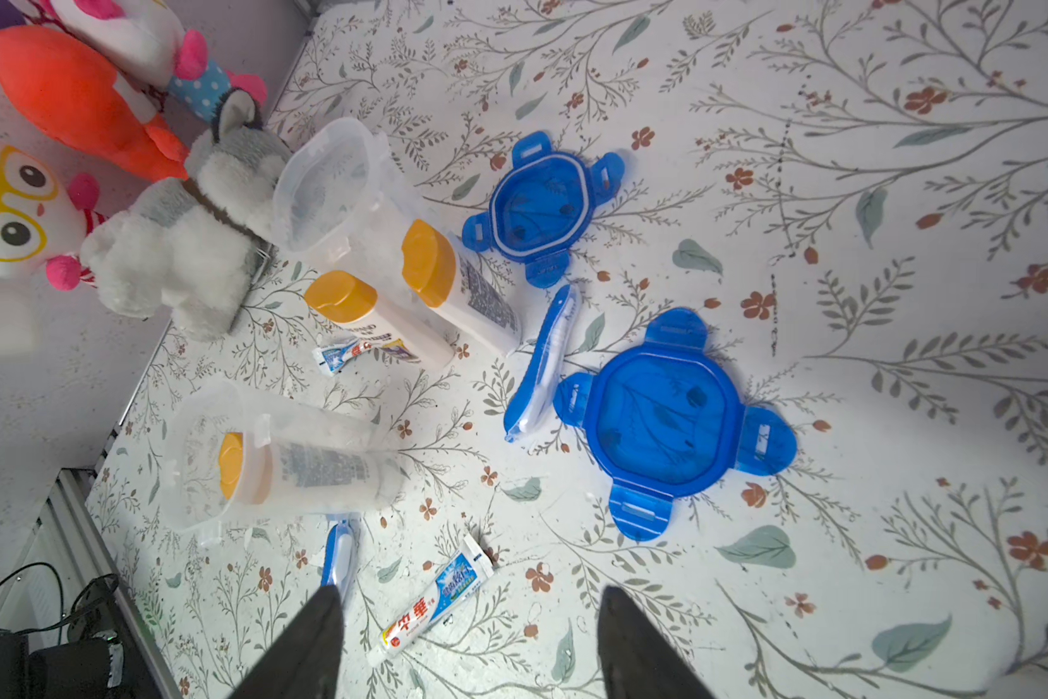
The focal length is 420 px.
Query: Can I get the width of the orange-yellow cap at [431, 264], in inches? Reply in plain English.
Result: The span of the orange-yellow cap at [431, 264] from edge to edge is 1.4 in.
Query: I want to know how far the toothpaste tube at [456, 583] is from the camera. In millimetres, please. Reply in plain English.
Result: The estimated depth of the toothpaste tube at [456, 583] from the camera is 286 mm.
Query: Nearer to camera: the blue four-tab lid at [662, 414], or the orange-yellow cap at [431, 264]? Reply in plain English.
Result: In this photo, of the blue four-tab lid at [662, 414] and the orange-yellow cap at [431, 264], the one closer to the camera is the orange-yellow cap.
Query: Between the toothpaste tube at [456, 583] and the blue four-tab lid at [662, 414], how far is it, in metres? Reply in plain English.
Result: The segment joining the blue four-tab lid at [662, 414] and the toothpaste tube at [456, 583] has a length of 0.168 m.
